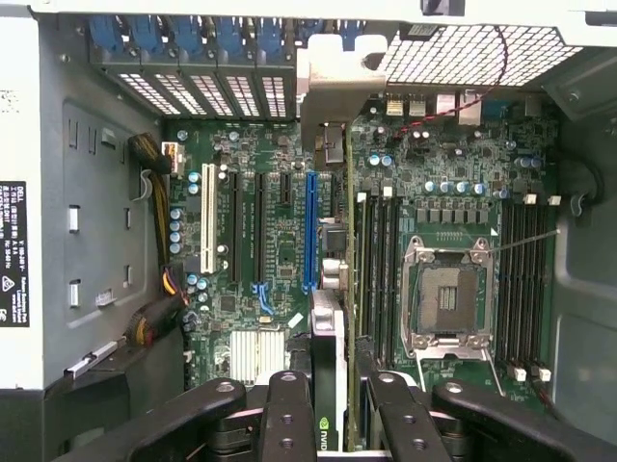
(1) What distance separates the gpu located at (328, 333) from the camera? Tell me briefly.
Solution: Roughly 13 cm from the viewpoint.
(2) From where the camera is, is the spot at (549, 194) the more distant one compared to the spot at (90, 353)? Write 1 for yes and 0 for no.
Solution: 1
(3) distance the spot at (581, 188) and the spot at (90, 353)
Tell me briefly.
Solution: About 36 cm, straight-line.
